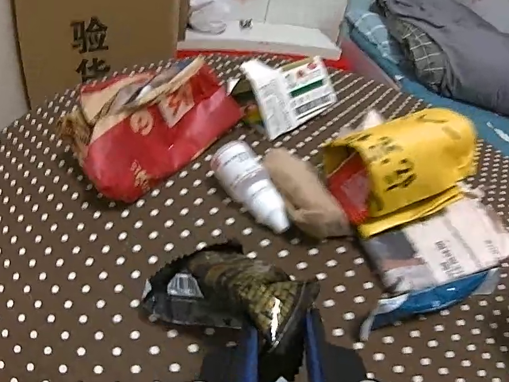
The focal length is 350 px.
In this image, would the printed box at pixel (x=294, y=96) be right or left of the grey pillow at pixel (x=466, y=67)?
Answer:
left
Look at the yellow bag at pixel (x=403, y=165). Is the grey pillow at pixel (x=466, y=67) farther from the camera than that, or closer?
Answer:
farther
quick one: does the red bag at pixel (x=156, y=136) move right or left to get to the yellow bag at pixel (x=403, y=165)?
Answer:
right
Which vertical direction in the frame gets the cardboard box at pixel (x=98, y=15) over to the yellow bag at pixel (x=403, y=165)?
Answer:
down
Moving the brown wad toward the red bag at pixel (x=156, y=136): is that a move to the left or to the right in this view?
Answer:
left
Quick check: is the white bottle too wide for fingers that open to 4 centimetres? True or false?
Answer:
false
